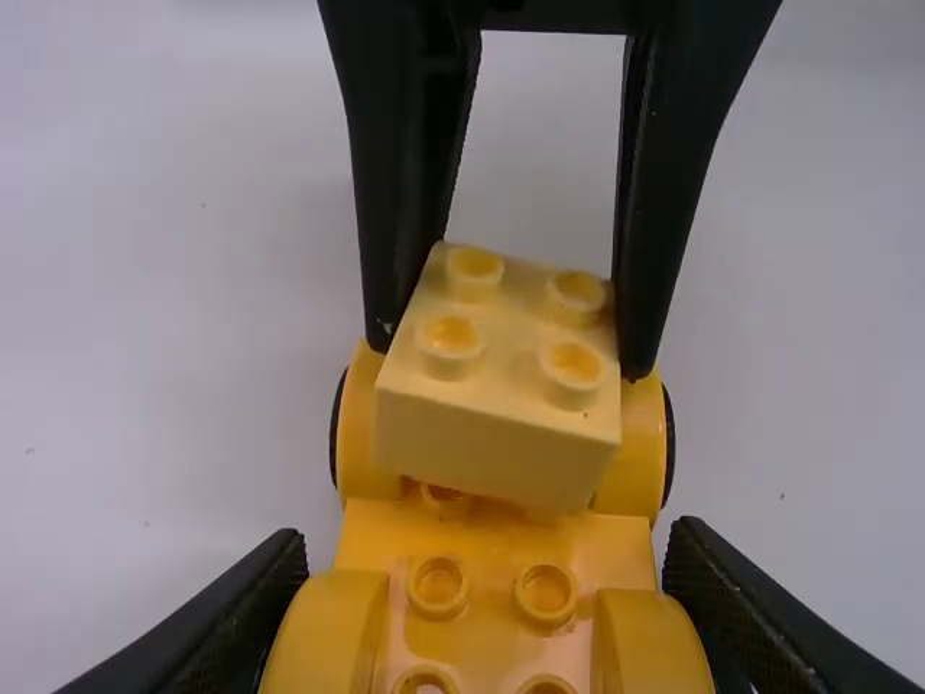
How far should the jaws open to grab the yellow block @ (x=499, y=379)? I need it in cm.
3.2
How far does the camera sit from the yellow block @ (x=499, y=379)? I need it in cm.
7.7
